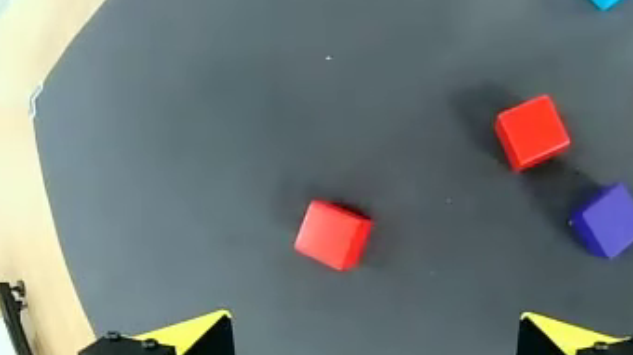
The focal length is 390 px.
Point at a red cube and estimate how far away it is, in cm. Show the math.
Location: (332, 235)
Endpoints: (322, 265), (343, 209)
Apparent span = sqrt((343 - 322)^2 + (265 - 209)^2) = 60 px
Real span ≈ 3.3 cm
Distance from the camera = focal length * real span / apparent span = 390 * 3.3 / 60 = 21.4 cm
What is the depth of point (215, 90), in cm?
27.5
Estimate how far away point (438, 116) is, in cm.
23.4
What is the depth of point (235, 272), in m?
0.252
